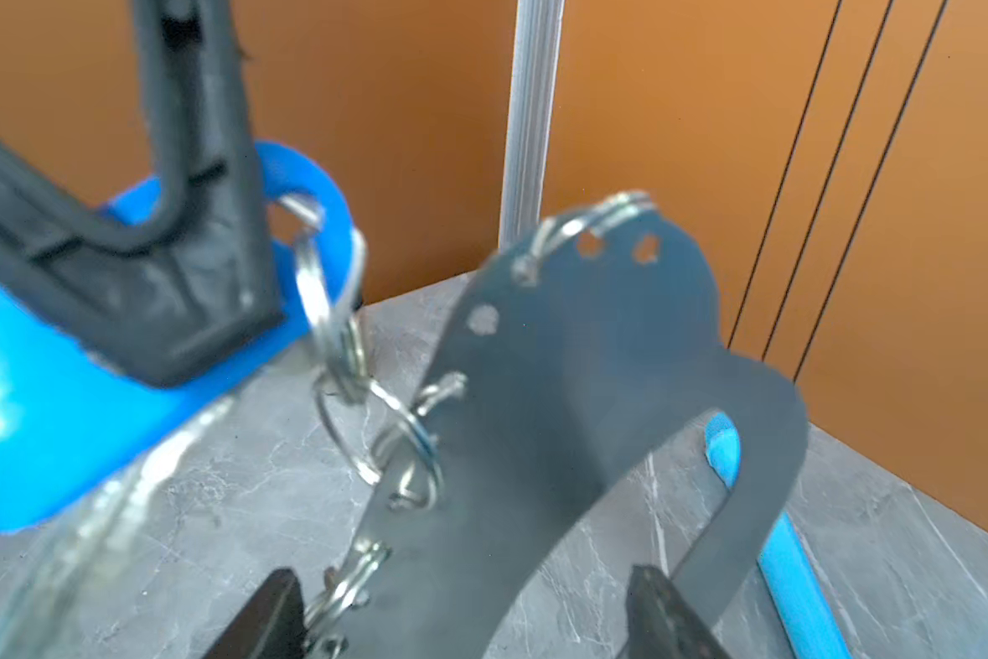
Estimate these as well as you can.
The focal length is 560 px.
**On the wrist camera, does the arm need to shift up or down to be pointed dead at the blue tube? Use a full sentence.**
Seen from the hand camera, aiming at the blue tube calls for a shift down.

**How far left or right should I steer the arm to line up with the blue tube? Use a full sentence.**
The lateral shift required before the jaws line up with the blue tube is 9.2 inches to the right.

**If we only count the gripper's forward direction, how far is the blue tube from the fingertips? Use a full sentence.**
The remaining forward travel before the fingers are even with the blue tube is 6.2 inches.

